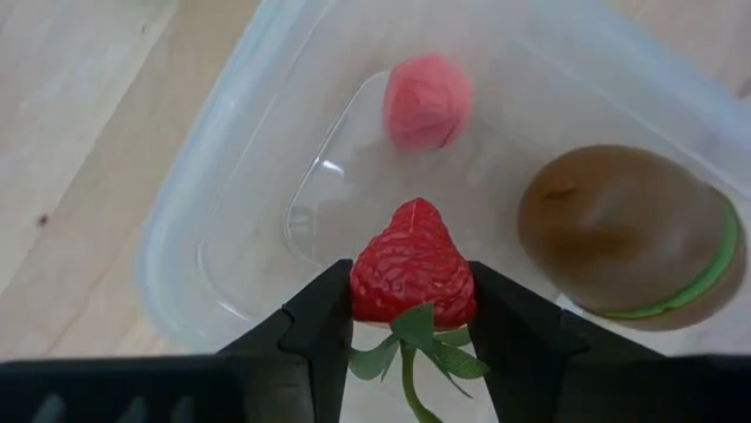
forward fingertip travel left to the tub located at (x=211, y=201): 4 centimeters
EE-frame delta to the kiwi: right by 5 centimeters, up by 2 centimeters, back by 0 centimeters
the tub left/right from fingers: left by 7 centimeters
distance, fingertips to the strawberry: 2 centimeters
